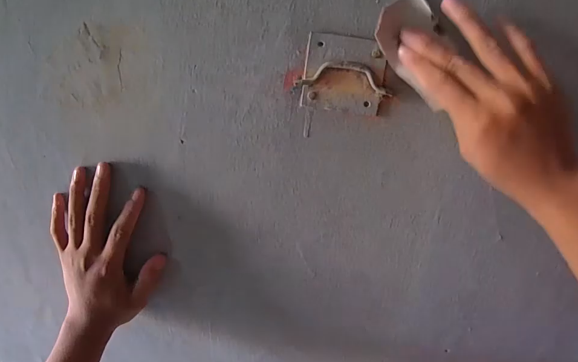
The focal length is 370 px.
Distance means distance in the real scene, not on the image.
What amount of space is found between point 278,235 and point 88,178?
191 mm

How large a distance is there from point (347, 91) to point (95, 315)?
0.321 m

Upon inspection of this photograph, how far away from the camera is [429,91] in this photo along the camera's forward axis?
24.9 cm

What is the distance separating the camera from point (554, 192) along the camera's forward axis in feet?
0.707

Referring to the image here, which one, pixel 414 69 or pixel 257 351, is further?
pixel 257 351

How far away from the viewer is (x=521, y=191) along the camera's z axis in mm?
231

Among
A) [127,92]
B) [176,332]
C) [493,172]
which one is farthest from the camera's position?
[176,332]

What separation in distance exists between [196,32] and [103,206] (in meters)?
0.175

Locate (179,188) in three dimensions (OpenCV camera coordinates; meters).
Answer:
(-0.099, 0.005, 0.326)

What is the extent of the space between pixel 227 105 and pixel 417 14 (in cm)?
16.5

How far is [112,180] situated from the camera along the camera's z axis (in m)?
0.317

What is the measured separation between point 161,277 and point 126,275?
39mm

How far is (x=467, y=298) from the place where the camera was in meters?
0.365

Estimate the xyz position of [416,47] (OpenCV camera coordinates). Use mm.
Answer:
(91, -103, 256)

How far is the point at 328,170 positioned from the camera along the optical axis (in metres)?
0.316

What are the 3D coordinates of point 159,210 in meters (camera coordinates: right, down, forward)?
(-0.122, 0.025, 0.337)

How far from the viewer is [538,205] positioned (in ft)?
0.741

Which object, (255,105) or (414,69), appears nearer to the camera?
(414,69)

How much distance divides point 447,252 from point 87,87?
1.228ft

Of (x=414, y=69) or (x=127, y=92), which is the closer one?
(x=414, y=69)

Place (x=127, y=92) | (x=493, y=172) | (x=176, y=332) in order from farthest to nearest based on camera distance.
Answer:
(x=176, y=332) > (x=127, y=92) > (x=493, y=172)

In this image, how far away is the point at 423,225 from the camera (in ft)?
1.090

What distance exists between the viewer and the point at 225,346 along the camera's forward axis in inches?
15.89
